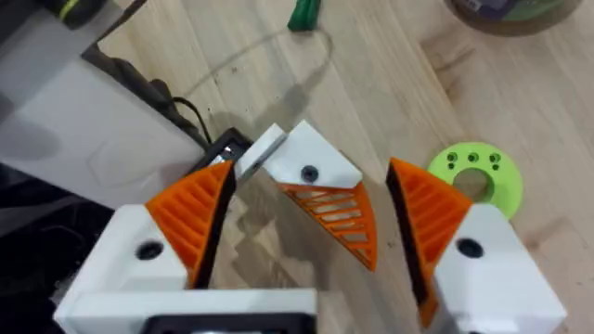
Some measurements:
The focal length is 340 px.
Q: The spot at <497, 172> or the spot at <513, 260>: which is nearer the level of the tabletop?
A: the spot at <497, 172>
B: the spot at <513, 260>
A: A
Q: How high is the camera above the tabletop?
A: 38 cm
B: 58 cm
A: A
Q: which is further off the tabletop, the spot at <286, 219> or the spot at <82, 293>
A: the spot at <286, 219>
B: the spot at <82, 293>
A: B
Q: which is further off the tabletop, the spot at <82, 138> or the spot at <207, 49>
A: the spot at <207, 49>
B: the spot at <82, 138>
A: B
